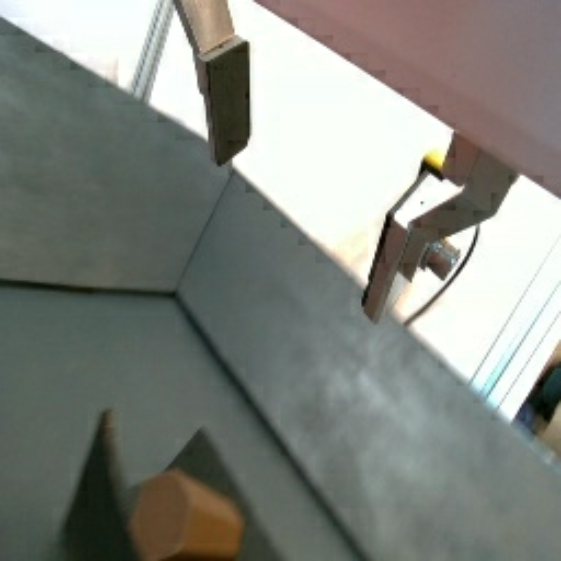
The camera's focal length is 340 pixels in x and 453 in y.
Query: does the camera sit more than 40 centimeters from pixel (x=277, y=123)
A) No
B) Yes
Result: B
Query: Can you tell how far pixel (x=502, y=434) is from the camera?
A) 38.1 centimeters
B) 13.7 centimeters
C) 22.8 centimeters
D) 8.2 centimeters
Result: A
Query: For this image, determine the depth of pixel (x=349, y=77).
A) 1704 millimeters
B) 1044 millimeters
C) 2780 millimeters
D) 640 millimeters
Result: D
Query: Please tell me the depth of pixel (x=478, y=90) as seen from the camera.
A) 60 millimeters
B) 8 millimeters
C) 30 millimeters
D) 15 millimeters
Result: A
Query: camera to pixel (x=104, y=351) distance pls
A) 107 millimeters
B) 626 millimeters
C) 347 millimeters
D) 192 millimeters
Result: C
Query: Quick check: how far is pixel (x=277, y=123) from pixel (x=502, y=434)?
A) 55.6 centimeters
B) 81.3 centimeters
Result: A
